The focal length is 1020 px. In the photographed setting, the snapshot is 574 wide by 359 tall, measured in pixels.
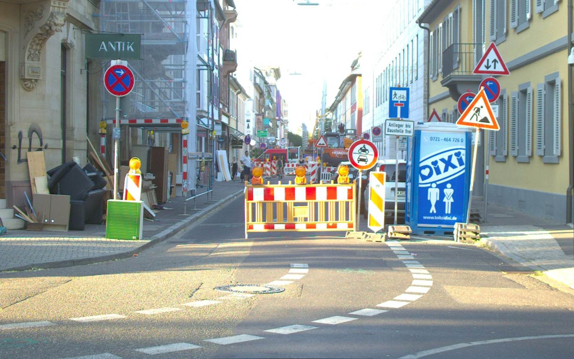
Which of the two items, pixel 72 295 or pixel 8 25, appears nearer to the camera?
pixel 72 295

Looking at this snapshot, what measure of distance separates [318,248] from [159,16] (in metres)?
13.4

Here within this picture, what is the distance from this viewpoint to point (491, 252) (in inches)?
730

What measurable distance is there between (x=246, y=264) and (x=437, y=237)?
6.75 meters

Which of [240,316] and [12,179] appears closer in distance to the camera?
[240,316]

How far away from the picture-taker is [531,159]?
27.6 m

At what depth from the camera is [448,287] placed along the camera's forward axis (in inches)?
502

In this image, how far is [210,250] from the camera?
17784mm

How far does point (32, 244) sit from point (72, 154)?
595 cm

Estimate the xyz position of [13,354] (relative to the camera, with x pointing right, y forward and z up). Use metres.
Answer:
(-2.09, 7.86, -1.36)

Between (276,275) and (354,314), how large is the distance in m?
3.50

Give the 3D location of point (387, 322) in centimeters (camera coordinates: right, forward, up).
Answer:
(98, 987, -140)

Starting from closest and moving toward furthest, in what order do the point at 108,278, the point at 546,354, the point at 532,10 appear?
the point at 546,354 < the point at 108,278 < the point at 532,10

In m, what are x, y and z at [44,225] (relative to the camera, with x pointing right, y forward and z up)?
(-4.64, 19.80, -0.95)

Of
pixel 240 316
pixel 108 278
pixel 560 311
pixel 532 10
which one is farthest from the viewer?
pixel 532 10

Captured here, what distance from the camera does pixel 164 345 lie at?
26.9ft

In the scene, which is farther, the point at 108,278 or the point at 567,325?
the point at 108,278

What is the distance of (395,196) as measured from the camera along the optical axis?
19.3 meters

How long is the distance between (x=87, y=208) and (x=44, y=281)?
752 centimetres

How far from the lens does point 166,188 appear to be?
103 feet

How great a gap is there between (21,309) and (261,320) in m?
2.47

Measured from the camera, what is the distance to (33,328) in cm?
895

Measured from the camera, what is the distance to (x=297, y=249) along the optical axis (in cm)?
1756
